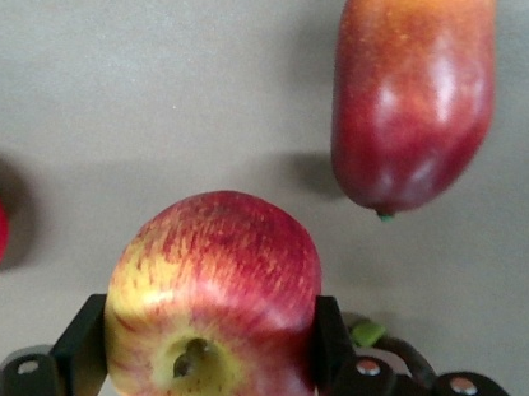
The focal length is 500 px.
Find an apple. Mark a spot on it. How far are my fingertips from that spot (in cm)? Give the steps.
Where the fingertips would meet: at (211, 334), depth ≈ 16.4 cm
Apple: at (214, 288), depth ≈ 12.8 cm
Ahead = object depth - fingertip depth = 12.8 - 16.4 = -3.6 cm
Right of the fingertips ≈ 0.3 cm
Down from the fingertips ≈ -2.6 cm
Distance = √(ahead² + right² + down²) = √((-3.6)² + 0.3² + (-2.6)²) = 4.5 cm
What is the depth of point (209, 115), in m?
0.252
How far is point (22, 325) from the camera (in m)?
0.287
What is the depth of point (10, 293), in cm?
28.4
